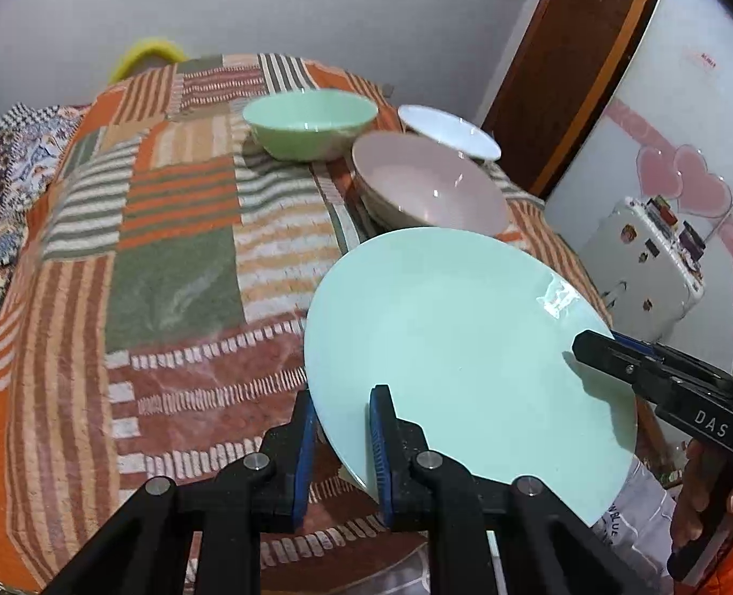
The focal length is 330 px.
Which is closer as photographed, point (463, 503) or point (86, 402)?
point (463, 503)

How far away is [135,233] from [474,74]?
2357mm

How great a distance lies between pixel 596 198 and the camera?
1.082m

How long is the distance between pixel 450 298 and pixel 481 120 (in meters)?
2.506

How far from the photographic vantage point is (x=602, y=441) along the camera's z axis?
129 millimetres

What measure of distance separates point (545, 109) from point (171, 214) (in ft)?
7.188

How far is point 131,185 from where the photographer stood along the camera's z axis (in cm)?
26.9

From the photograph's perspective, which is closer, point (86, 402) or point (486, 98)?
point (86, 402)

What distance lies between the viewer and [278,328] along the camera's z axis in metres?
0.220

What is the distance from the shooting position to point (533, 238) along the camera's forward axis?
36.2 centimetres

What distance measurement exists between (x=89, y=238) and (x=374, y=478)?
31.1cm

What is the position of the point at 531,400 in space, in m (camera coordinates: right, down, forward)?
(0.085, 0.052, 0.149)

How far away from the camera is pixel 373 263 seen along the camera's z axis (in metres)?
0.157

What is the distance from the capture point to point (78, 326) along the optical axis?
7.01 inches

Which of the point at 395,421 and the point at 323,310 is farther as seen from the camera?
the point at 323,310

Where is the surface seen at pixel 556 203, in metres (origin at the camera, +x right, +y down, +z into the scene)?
(0.858, -0.430, 1.266)

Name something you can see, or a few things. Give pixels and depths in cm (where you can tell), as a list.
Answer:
- brown door [562, 75]: 140.6 cm
- pink bowl [428, 193]: 34.2 cm
- green bowl [310, 123]
- orange striped patchwork blanket [176, 268]: 22.9 cm
- small white cabinet [642, 268]
- white bowl [449, 128]: 43.4 cm

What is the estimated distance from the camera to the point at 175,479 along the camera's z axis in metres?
0.152
